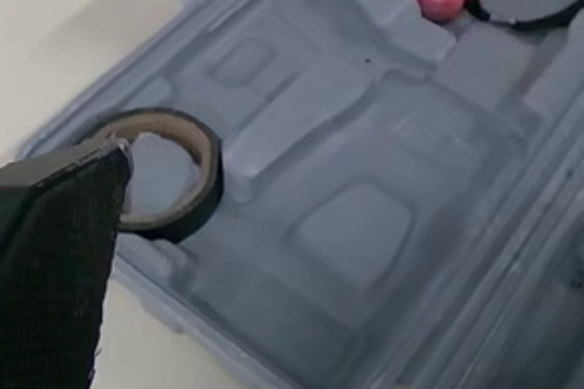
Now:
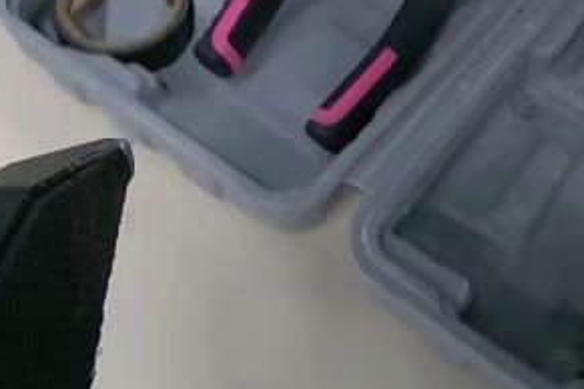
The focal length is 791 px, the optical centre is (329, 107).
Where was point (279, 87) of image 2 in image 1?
[319, 262]
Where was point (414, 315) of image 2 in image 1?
out of view
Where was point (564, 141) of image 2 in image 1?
out of view
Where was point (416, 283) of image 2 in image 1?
out of view
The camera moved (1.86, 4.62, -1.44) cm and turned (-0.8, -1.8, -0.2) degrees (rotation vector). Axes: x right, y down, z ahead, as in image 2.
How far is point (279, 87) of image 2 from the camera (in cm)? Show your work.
Same point in image 1: (319, 262)
Lens distortion: small
Without the rotation = (319, 262) rotated by (0.8, 1.8, 0.2) degrees = (343, 251)
Disparity in y = 251 - 87 = 164 px
Pixels from centre = 251 - 107 = 144 px
Depth = (focal length * move down - pixels from centre * move ahead) / disparity = (791 * 4.62 - 144 * (-1.44)) / 164 = (3654.42 - (-207.36)) / 164 = 3861.78 / 164 = 23.5 cm
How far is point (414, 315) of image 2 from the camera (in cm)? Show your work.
Same point in image 1: out of view, so can't triangulate
Depth by eye ≈ 18.4 cm
